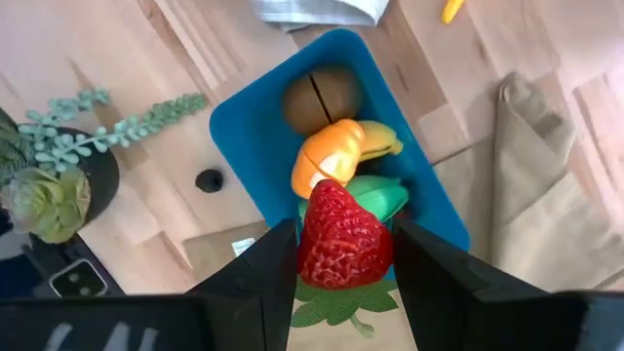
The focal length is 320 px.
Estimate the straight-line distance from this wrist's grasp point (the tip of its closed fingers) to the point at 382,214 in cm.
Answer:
15.5

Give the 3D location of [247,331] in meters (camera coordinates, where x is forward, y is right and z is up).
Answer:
(0.052, -0.012, -0.026)

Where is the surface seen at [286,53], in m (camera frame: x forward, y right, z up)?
(0.272, -0.028, 0.106)

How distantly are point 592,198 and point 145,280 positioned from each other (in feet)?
1.485

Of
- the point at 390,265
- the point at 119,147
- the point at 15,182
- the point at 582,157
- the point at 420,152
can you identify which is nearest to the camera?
the point at 390,265

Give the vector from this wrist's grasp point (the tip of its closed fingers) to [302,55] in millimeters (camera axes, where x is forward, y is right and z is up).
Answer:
(106, -21, 101)

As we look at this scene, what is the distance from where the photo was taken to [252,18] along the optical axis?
267 mm

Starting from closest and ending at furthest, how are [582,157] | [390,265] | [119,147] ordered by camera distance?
[390,265] → [582,157] → [119,147]

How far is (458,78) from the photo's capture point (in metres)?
0.263

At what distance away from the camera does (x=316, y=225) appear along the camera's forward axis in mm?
99

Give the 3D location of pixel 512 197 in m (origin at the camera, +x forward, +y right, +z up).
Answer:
(0.266, 0.164, -0.018)

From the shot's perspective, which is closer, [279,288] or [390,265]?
[279,288]

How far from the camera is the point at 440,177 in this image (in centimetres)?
28.5

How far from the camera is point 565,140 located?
251 mm

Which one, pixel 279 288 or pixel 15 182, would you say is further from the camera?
pixel 15 182

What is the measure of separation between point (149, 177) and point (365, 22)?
25.2 cm

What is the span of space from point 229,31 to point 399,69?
0.149 metres

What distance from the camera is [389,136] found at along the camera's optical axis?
252 millimetres

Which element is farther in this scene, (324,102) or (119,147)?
(119,147)

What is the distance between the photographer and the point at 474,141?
0.275 m

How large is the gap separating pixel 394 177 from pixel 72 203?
10.75 inches

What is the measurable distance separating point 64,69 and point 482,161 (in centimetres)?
39.8

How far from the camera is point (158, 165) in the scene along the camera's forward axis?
0.315 meters

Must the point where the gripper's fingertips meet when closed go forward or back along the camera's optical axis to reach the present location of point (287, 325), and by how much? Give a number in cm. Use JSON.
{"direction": "back", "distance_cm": 2.5}

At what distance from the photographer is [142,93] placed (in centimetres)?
29.6

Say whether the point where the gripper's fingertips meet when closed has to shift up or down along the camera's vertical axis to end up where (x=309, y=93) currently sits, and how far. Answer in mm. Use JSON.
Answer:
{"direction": "up", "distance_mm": 80}

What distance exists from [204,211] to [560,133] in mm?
324
